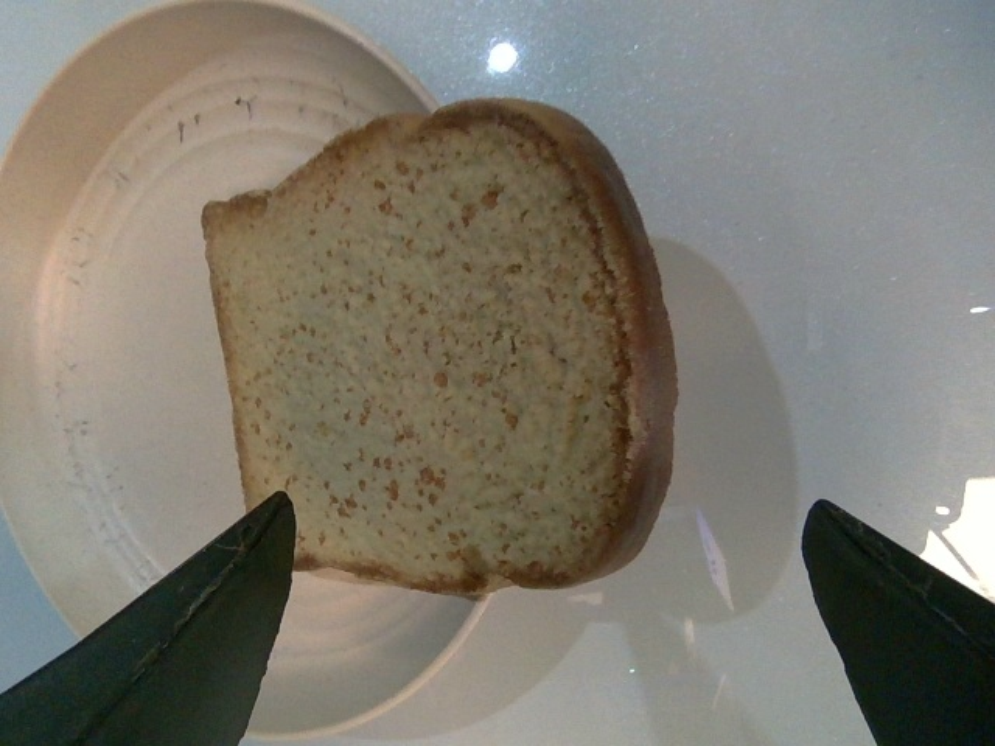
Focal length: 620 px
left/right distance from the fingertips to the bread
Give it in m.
left by 0.019
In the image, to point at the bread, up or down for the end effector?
up
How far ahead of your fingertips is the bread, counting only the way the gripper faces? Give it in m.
0.042
